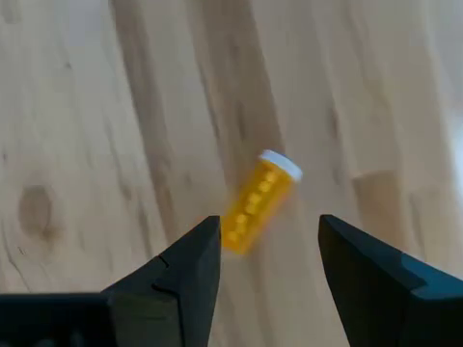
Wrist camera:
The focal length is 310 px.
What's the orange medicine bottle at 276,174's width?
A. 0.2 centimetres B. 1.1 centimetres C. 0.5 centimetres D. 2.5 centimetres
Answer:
D
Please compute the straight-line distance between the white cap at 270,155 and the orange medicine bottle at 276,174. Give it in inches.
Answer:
0.5 inches.
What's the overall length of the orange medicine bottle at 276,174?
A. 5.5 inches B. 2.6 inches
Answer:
B
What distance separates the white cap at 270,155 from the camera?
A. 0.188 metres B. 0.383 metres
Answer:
A
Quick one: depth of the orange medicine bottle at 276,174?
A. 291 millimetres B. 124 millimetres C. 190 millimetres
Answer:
C
